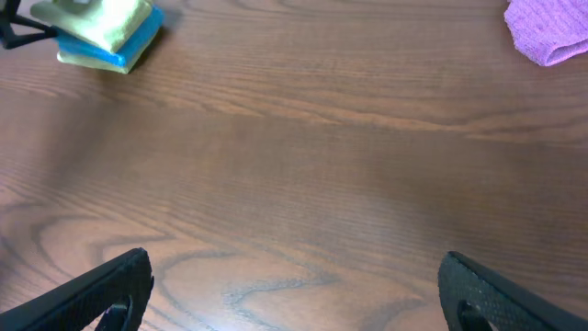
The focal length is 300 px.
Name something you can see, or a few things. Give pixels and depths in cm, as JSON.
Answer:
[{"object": "purple cloth", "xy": [551, 32], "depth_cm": 33.9}]

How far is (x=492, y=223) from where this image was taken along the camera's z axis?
0.29 m

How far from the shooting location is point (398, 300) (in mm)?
274

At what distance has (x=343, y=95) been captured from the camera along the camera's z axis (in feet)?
1.30

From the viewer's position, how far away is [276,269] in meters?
0.31

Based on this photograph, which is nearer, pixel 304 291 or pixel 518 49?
pixel 304 291

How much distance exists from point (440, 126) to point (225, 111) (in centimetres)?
28.1

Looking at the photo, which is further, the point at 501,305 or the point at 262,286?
the point at 262,286

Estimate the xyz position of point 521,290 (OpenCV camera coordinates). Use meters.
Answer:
(0.053, 0.029, 0.068)

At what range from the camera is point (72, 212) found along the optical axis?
40.1 centimetres

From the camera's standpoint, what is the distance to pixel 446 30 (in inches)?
16.06

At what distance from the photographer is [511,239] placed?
27.7 cm

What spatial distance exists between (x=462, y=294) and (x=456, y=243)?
0.777 ft

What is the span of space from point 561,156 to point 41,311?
40.8cm

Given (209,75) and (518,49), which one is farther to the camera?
(209,75)

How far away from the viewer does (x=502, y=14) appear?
400mm

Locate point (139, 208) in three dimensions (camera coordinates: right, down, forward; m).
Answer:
(-0.196, 0.057, 0.382)

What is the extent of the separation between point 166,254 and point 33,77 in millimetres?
501
